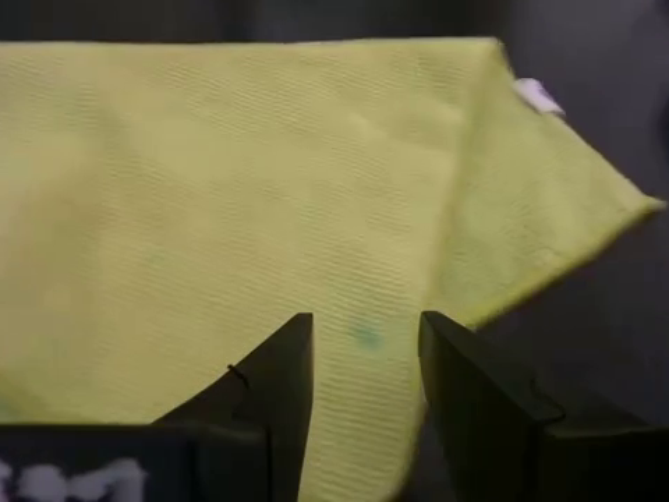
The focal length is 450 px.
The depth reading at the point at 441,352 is 9.0 centimeters.
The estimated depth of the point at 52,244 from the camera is 15.0 centimeters.
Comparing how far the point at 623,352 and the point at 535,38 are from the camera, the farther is the point at 535,38.
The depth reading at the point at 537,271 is 16.6 centimeters.
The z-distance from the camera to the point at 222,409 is 6.1 centimeters.
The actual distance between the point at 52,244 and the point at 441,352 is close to 13.4 centimeters.
